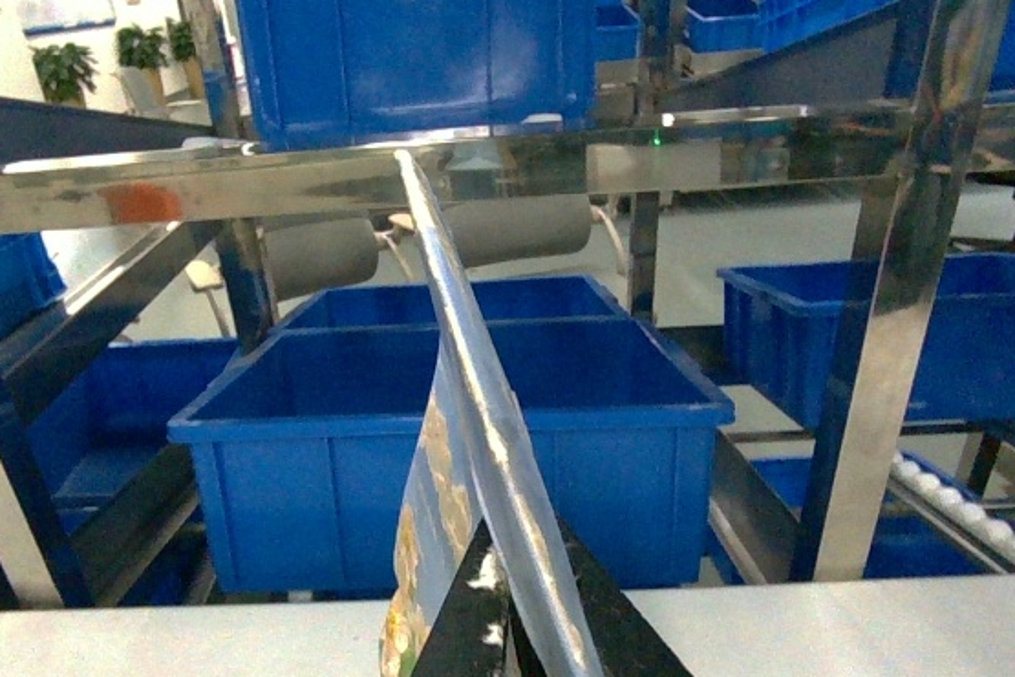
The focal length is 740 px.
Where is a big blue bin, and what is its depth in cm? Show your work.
Position in the image: (443, 26)
Edge pixels: (244, 51), (592, 16)
Apparent size = sqrt((592 - 244)^2 + (51 - 16)^2) = 350 px
Real size: about 31.6 cm
Distance from the camera = focal length * real size / apparent size = 740 * 31.6 / 350 = 66.8 cm
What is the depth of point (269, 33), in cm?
67.3
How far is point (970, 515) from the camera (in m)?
0.73
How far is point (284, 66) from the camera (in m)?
0.68
